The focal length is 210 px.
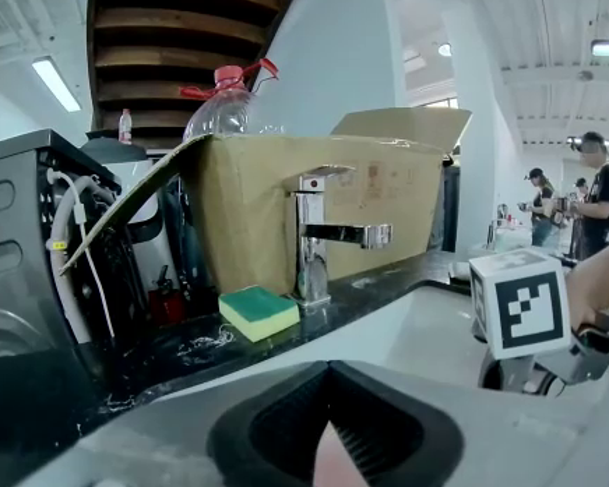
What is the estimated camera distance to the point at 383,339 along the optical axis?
290 millimetres

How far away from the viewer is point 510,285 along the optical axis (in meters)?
0.110

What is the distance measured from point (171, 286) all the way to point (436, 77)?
5.137m

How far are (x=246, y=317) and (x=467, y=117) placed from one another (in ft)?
2.545

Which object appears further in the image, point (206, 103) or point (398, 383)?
point (206, 103)

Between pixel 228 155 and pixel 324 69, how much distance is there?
46.41 inches

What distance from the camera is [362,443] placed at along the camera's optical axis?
6.9cm

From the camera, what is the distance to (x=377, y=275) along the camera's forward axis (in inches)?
15.14

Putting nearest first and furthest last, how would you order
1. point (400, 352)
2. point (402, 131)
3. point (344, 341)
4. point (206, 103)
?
point (344, 341)
point (400, 352)
point (206, 103)
point (402, 131)

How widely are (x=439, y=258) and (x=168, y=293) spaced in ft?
2.867

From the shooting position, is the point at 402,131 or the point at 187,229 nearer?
the point at 402,131

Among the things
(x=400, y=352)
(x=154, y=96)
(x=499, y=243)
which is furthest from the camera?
(x=154, y=96)

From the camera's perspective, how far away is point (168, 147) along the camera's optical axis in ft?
5.771

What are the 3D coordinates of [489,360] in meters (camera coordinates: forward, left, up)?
(0.159, -0.197, -0.125)

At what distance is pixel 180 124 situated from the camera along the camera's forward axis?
160.1 centimetres

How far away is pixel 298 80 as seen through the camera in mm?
1219

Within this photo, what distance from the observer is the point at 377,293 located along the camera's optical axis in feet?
1.011

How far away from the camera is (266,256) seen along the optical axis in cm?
29.8

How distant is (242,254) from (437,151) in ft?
1.633

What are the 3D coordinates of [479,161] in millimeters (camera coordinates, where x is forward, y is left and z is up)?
(1003, -1058, 520)

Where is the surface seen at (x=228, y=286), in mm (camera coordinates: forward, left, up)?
(350, 132, -74)

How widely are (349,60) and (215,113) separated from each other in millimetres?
907

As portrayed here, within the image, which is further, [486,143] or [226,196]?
[486,143]
